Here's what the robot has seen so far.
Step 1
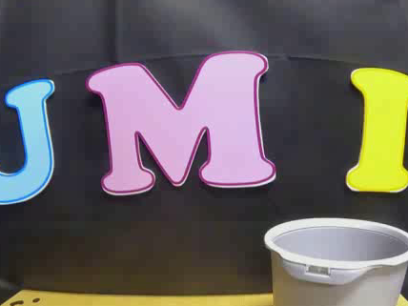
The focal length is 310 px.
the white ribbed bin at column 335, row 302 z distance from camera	29.9 cm
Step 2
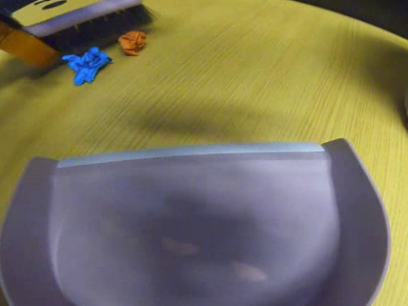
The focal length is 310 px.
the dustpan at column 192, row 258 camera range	14.9 cm
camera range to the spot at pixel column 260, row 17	38.2 cm
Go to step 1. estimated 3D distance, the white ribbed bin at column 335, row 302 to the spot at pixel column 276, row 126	43.0 cm
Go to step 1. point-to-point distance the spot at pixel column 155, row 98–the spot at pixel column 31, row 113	30.0 cm
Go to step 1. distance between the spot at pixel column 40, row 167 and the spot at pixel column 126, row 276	38.5 cm
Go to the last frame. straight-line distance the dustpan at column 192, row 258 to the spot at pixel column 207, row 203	3.6 cm
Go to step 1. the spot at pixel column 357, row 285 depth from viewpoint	28.9 cm
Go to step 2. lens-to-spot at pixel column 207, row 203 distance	16.6 cm
